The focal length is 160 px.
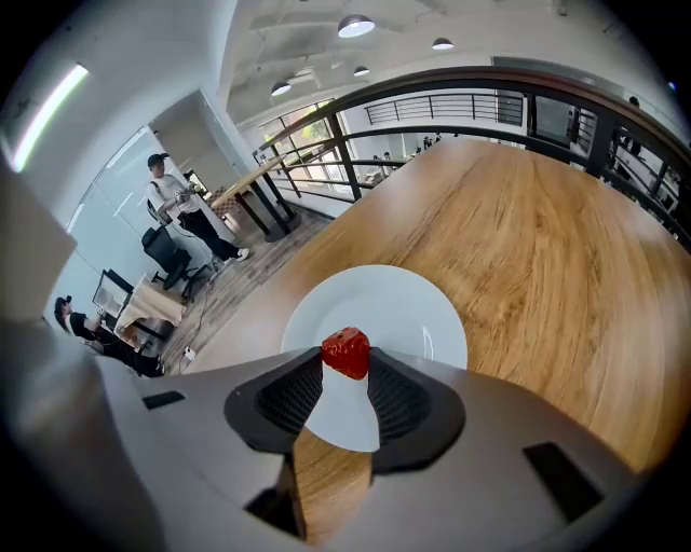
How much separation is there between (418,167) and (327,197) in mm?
1450

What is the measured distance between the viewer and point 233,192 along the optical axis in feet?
3.533

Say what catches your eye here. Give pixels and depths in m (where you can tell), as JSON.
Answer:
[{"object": "plate", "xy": [406, 314], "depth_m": 0.141}, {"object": "strawberry", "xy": [347, 353]}]

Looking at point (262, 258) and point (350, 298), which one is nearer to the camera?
point (350, 298)

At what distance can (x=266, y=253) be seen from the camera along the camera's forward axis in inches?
65.55

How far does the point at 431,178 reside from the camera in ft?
0.815

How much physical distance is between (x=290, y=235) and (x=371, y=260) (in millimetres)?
1668

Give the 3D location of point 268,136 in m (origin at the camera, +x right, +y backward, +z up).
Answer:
(-2.408, -3.872, 4.246)

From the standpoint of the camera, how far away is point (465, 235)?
0.530ft

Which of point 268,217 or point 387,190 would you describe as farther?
point 268,217

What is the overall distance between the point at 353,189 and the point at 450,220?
110.4cm

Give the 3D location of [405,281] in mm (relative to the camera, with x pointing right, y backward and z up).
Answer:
(54, -147, -7)

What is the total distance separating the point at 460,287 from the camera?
0.134m

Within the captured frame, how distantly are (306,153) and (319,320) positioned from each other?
6439mm

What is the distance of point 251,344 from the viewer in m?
0.168

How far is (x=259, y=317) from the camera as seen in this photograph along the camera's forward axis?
18.8 cm

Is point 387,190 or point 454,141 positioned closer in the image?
point 387,190

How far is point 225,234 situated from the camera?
88.50 inches
